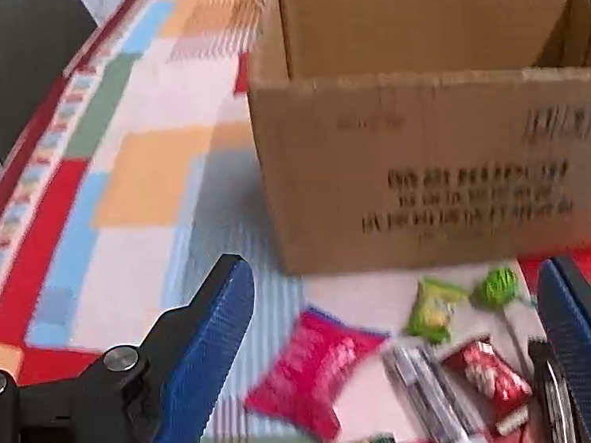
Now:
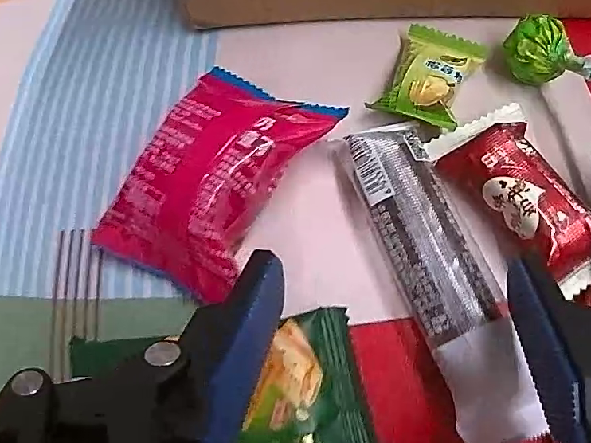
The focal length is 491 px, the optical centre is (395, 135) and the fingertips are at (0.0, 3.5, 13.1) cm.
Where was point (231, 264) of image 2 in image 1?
[335, 415]
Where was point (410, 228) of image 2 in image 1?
[427, 394]
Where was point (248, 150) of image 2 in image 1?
[342, 357]
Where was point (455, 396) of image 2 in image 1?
out of view
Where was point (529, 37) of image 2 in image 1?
[493, 283]
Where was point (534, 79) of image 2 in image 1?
[497, 305]
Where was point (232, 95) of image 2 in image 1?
[327, 325]
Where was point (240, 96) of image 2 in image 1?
[332, 326]
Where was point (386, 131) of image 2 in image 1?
[413, 344]
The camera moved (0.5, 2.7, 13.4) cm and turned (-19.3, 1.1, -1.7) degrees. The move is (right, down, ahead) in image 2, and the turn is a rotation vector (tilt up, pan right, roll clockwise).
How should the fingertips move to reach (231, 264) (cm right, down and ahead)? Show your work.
Match in image 1: (335, 415)
Lens distortion: large, but it mostly cancels out here
Without the rotation = (335, 415) rotated by (19.3, -1.1, 1.7) degrees = (328, 224)
Shift in x = 328 - 231 = 97 px
Pixels from centre = 328 - 395 = -67 px
Depth = (focal length * move right - pixels from centre * move ahead) / shift = (491 * 0.5 - (-67) * 13.4) / 97 = (245.5 - (-897.8)) / 97 = 1143.3 / 97 = 11.8 cm
Right of the camera ~ -4.2 cm
Down from the camera ~ 3.3 cm
Offset = (right, down, depth) - fingertips = (-4.2, 3.3, 11.8) - (0.0, 3.5, 13.1) = (-4.2, -0.2, -1.3) cm
Would closing now pinch that exact spot? maybe
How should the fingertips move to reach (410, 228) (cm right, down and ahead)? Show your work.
Match in image 1: (427, 394)
Lens distortion: too large to triangulate
Depth ~ 13.5 cm
Right of the camera = (x - centre x) * depth / focal length = (410 - 395) * 13.5 / 491 = 0.4 cm
Down from the camera = (y - centre y) * depth / focal length = (228 - 135) * 13.5 / 491 = 2.6 cm
Offset = (right, down, depth) - fingertips = (0.4, 2.6, 13.5) - (0.0, 3.5, 13.1) = (0.4, -0.9, 0.4) cm
Would closing now pinch that exact spot? maybe
